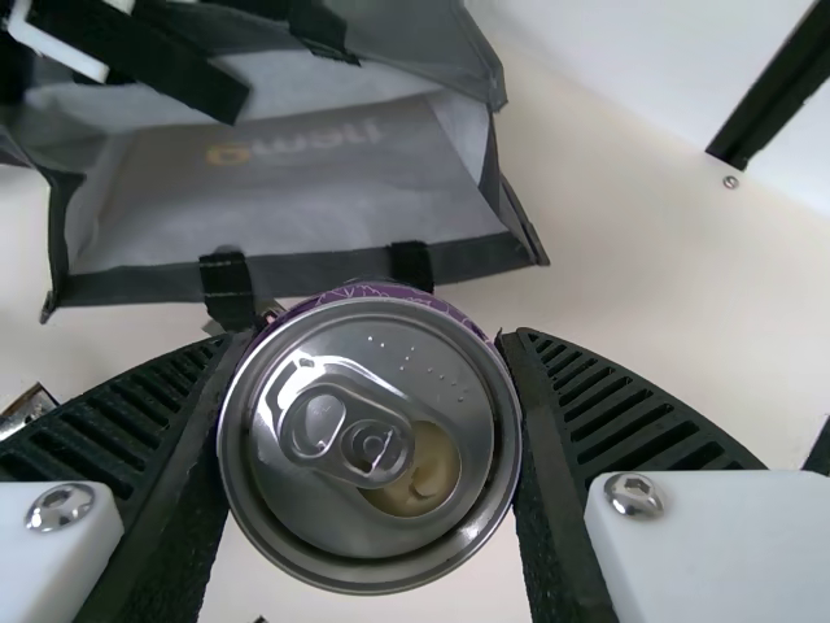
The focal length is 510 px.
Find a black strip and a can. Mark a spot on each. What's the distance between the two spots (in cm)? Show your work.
Black strip: at (136, 48), depth ≈ 21.7 cm
Can: at (370, 438), depth ≈ 9.1 cm
Offset in the image plane ≈ 17.6 cm
Depth offset = 21.7 − 9.1 = 12.6 cm
Distance = √(offset in the image plane² + depth offset²) = √(17.6² + 12.6²) = 21.6 cm
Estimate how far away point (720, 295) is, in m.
0.443
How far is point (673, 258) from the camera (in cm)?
45.7
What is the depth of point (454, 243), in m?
0.385
